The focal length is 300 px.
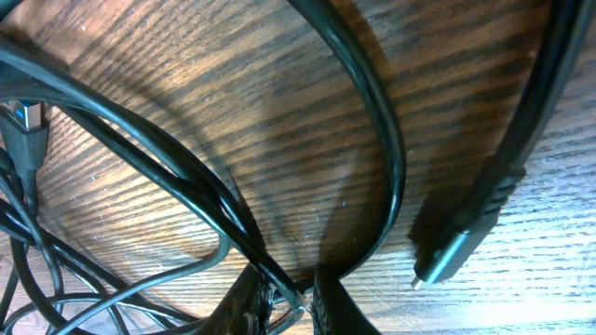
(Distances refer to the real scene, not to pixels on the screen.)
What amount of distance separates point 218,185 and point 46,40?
0.066m

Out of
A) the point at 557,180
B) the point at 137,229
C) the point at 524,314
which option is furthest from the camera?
the point at 137,229

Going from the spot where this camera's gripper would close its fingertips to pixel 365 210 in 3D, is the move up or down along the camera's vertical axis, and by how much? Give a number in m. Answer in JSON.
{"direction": "up", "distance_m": 0.023}

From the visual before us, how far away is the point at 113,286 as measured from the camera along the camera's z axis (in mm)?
167

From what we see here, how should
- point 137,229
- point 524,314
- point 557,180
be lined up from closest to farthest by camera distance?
point 557,180 → point 524,314 → point 137,229

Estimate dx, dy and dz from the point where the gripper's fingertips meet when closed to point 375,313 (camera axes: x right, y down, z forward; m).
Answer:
(0.028, 0.017, 0.010)

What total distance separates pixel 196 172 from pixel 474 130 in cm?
6.8

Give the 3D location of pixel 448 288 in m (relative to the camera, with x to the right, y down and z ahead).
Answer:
(0.044, 0.035, 0.087)

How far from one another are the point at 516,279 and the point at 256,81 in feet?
0.272

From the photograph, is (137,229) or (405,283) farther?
(137,229)

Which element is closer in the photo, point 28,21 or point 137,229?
point 28,21

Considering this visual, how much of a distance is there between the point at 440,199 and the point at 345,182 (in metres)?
0.023

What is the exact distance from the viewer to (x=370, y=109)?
6.4cm

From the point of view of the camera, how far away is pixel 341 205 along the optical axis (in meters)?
0.084

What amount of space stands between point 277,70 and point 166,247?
99 mm

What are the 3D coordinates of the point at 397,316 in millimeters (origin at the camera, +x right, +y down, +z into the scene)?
(35, 51, 102)

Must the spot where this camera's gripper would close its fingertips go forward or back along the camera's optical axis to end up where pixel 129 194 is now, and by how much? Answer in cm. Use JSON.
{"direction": "forward", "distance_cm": 2.2}

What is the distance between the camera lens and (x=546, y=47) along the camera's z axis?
49mm

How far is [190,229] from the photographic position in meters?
0.116

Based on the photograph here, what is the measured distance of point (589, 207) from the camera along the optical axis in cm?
6.1

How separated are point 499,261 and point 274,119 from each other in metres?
0.067

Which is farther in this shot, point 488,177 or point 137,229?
point 137,229

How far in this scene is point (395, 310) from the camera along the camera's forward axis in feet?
0.330

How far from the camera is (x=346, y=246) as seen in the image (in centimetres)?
9.2

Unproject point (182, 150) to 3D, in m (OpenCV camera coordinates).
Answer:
(-0.031, -0.004, 0.083)

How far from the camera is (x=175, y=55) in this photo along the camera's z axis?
0.075m

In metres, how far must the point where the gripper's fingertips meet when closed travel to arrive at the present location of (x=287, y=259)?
0.011
